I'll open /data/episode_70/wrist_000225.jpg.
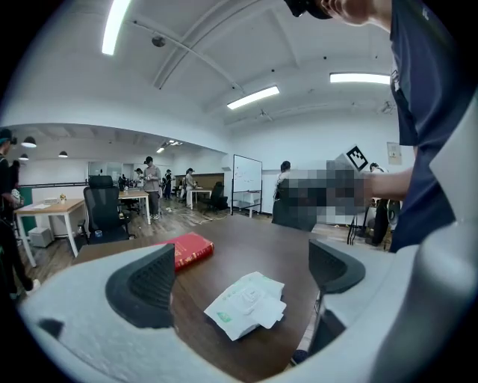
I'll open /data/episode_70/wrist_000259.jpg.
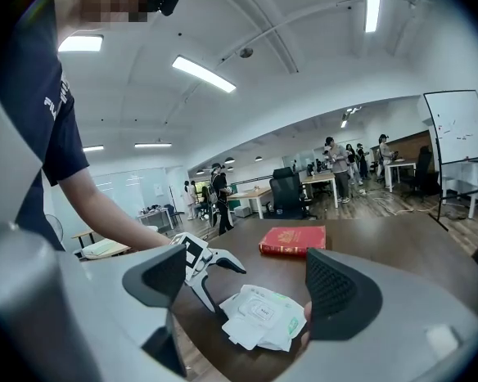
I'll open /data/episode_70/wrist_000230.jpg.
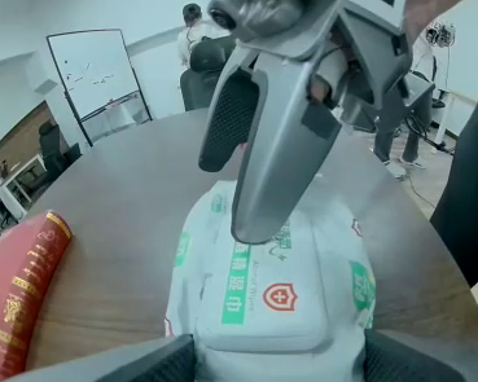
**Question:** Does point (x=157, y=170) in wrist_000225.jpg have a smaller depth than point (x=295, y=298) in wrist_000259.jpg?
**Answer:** no

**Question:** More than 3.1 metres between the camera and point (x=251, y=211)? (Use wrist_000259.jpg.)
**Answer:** yes

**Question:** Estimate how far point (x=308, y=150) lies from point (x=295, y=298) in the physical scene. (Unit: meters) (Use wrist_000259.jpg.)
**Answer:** around 5.79 metres

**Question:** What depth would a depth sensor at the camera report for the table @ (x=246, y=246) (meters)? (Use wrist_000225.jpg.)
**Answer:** around 0.56 metres

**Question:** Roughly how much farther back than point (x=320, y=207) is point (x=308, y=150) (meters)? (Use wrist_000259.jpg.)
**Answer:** around 1.95 metres

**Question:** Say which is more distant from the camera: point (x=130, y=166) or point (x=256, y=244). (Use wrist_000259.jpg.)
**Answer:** point (x=130, y=166)

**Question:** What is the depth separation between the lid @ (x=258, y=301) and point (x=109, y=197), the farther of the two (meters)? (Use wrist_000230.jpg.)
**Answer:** around 0.23 metres

